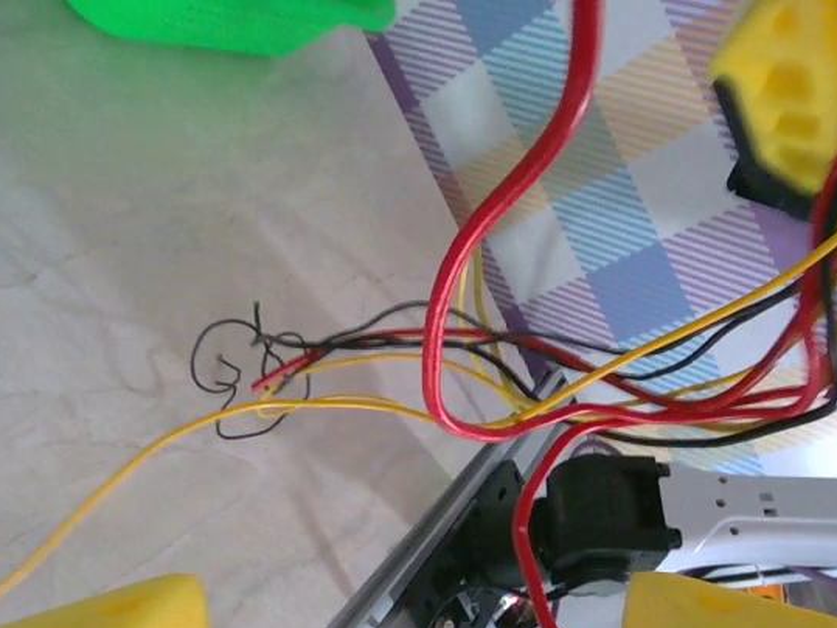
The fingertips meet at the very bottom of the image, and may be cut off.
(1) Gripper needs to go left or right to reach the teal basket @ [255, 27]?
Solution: left
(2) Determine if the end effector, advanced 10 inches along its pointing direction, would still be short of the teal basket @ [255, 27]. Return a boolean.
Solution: true
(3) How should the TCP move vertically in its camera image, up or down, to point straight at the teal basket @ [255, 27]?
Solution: up
